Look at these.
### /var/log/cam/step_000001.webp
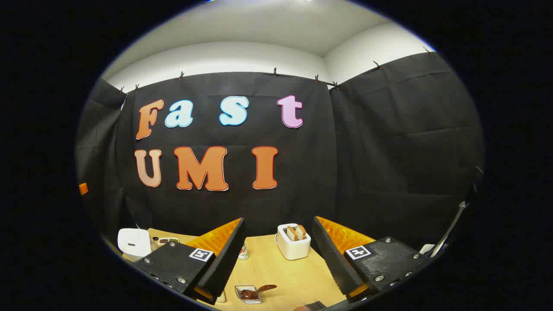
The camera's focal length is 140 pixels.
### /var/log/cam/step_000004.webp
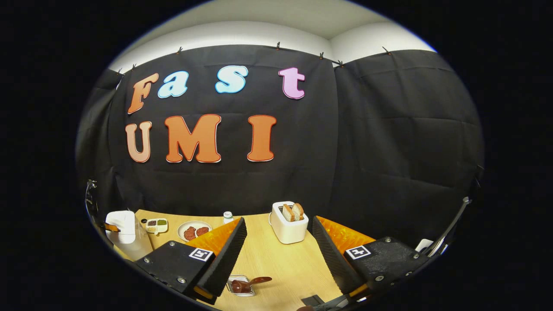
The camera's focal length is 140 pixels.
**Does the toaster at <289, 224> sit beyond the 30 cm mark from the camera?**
Yes

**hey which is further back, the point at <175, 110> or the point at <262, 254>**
The point at <175, 110>

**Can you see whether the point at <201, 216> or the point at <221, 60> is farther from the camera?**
The point at <201, 216>

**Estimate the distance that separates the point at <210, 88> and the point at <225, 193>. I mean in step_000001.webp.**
Approx. 78.6 cm

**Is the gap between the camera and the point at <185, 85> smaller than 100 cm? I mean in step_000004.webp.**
Yes

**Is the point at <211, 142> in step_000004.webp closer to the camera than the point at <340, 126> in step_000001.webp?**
Yes

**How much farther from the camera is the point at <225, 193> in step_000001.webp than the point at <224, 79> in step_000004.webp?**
16.0 cm

